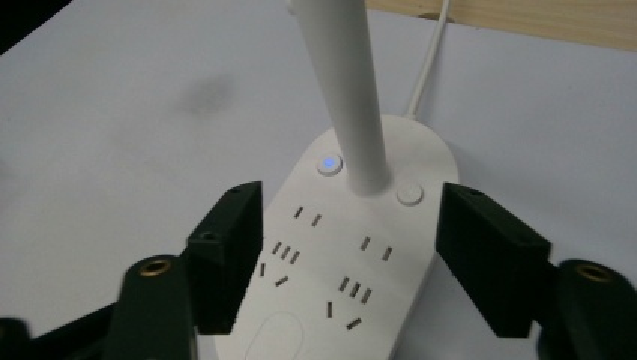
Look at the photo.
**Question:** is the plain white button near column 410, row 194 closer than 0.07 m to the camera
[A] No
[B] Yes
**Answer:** [A] No

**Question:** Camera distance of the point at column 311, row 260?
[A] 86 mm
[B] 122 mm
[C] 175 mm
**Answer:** [C] 175 mm

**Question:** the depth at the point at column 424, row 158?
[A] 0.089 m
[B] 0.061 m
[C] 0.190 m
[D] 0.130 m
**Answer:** [C] 0.190 m

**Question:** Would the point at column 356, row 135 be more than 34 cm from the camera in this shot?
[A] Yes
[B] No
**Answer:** [B] No

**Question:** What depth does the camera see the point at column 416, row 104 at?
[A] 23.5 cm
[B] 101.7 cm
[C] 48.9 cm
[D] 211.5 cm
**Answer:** [A] 23.5 cm

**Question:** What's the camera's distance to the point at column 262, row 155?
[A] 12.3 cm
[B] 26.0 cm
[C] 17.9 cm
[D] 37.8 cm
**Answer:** [B] 26.0 cm

